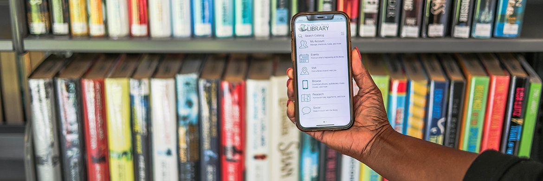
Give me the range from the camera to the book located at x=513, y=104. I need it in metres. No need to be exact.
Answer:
Somewhere near 1.09 metres.
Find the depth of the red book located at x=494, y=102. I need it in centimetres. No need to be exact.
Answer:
The camera is 109 centimetres from the red book located at x=494, y=102.
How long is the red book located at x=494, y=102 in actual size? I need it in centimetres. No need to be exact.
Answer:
Roughly 23 centimetres.
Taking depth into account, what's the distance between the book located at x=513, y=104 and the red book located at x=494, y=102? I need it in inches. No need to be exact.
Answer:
I get 2 inches.
